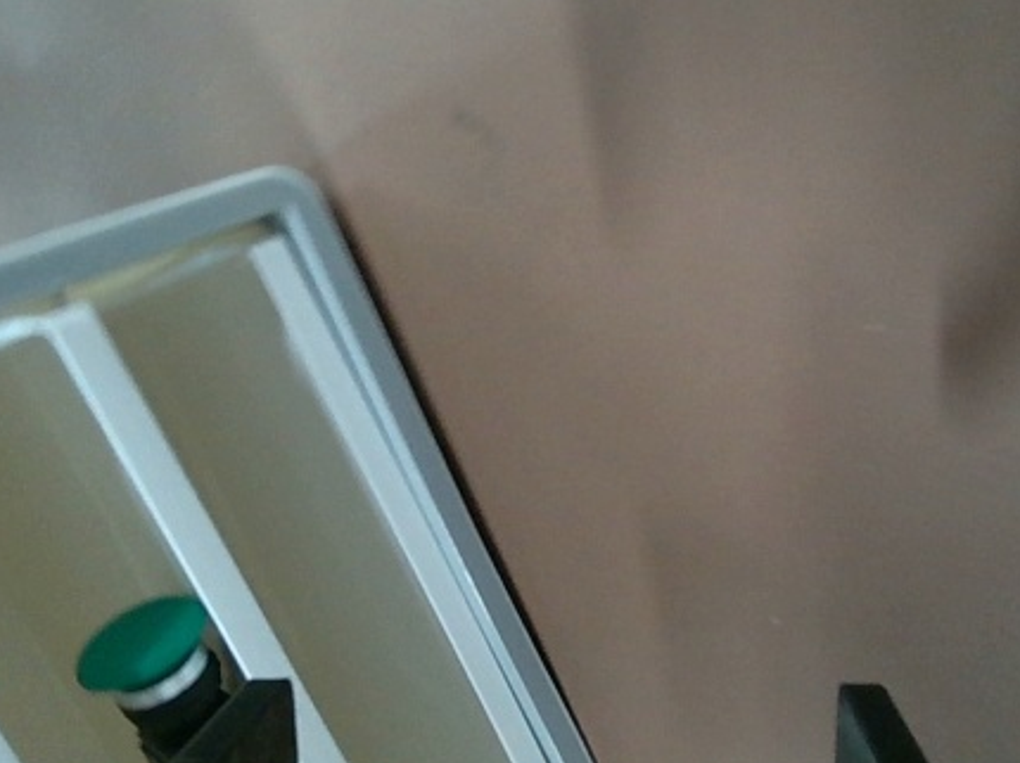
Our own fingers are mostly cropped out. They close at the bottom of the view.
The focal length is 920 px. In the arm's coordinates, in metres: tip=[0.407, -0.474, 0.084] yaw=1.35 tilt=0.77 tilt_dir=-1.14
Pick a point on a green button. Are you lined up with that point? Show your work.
Green button: pixel (138, 648)
Spot straight below the gripper: (807, 489)
Gap right in the picture: about -0.162 m
Gap up in the picture: about -0.067 m
Picture right, in the arm's axes = (cos(yaw), sin(yaw)) = (cos(1.35), sin(1.35)) = (0.219, 0.976)
Picture up, in the arm's axes = (-sin(yaw), cos(yaw)) = (-0.976, 0.219)
Move = gap right * picture right + gap up * picture up = -0.162 * (0.219, 0.976) + (-0.067) * (-0.976, 0.219) = (0.030, -0.173) m
Goal = tip + move = (0.407, -0.474) + (0.030, -0.173) = (0.437, -0.647) m
Length of the move = sqrt(0.030^2 + (-0.173)^2) = 0.176 m
Lined up (within 0.02 m)? 0.176 >= 0.02, so no
